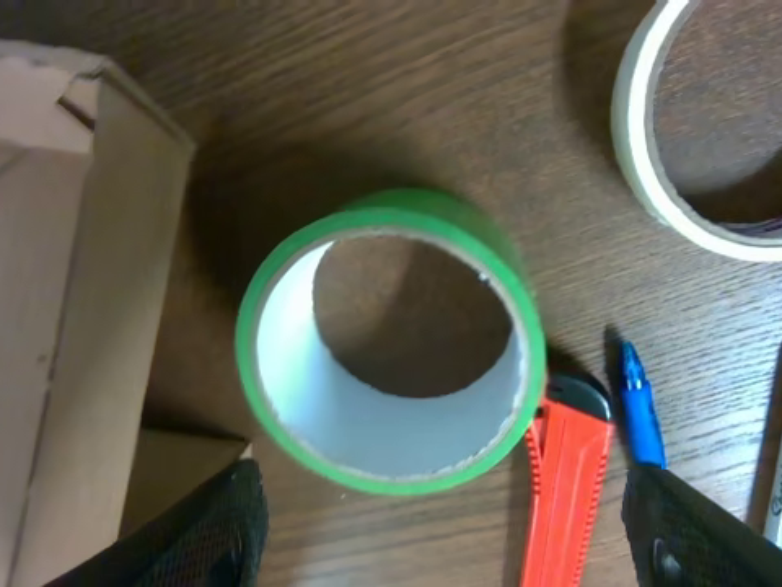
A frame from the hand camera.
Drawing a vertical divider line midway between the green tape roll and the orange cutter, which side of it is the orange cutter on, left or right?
Right
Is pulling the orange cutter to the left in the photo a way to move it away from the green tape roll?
No
